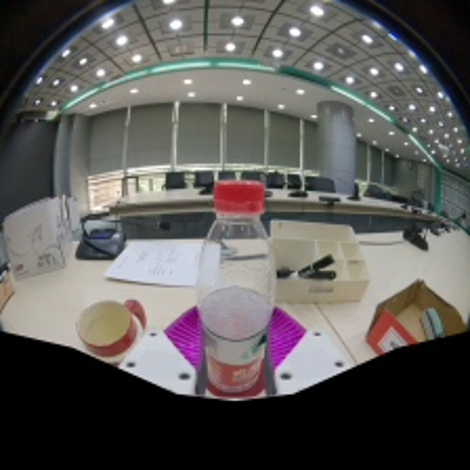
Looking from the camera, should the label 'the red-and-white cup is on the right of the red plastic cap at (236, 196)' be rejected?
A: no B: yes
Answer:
B
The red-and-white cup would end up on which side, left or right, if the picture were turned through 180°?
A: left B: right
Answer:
B
